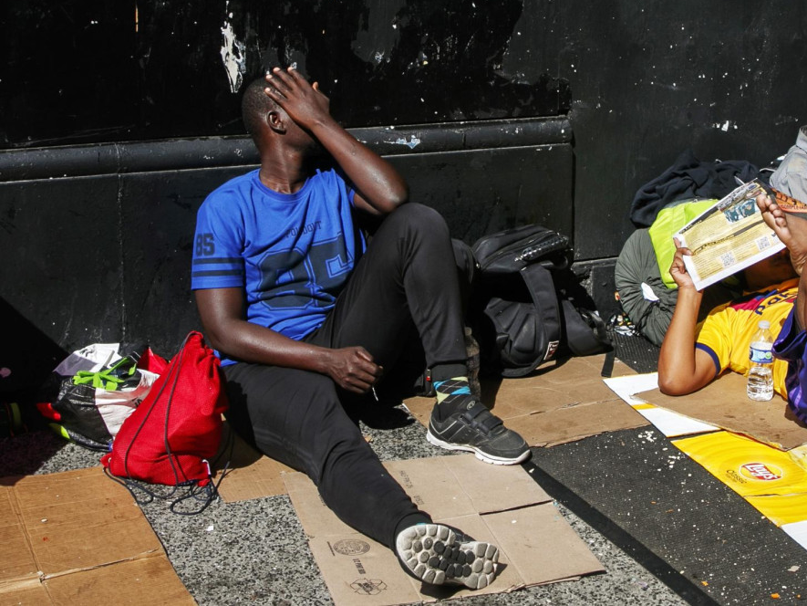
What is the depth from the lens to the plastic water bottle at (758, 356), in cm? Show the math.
Edges: (760, 320), (760, 401)
Real size parallel to the image plane ≈ 29.7 cm
Size in the image = 401 - 320 = 81 px
Focal length ≈ 1080 px
Distance from the camera = focal length · real size / size in the image = 1080 · 29.7 / 81 = 396.0 cm
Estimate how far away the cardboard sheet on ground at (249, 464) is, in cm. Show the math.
Edges: (225, 469), (290, 469)
Real size parallel to the image plane ≈ 20.2 cm
Size in the image = 290 - 225 = 65 px
Distance from the camera = focal length · real size / size in the image = 1080 · 20.2 / 65 = 335.6 cm
